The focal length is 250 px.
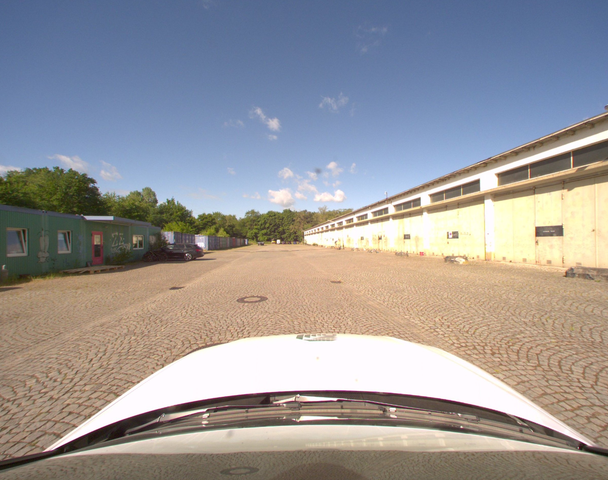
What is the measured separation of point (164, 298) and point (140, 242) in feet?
63.6

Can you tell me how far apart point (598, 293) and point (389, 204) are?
2059 centimetres

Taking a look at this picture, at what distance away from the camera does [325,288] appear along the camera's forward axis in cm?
787

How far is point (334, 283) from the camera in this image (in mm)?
9261

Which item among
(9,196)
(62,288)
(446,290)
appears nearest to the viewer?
(446,290)

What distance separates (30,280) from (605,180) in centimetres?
2257

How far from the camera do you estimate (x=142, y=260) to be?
2125 centimetres

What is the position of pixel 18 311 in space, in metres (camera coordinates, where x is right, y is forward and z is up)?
(-6.68, 6.07, -1.65)

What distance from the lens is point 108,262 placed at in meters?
16.6

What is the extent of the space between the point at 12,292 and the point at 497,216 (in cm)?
2068

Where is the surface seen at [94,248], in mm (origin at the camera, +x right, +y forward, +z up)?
(-12633, 15450, -508)

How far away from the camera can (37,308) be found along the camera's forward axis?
6.26 m

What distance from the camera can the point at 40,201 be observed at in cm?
3570

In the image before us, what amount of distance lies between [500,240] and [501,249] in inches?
19.0

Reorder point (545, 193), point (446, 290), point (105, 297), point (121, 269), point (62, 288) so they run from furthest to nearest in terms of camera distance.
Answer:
point (121, 269) > point (545, 193) > point (62, 288) > point (105, 297) > point (446, 290)

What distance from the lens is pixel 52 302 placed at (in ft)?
22.7

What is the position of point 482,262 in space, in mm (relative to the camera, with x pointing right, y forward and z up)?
(9833, 13150, -1192)

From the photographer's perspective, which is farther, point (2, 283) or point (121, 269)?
point (121, 269)

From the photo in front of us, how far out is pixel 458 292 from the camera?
21.8 ft

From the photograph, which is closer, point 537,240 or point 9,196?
point 537,240

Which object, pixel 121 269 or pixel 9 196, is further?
pixel 9 196

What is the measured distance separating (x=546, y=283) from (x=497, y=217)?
7.42 metres

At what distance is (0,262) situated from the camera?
10.1m
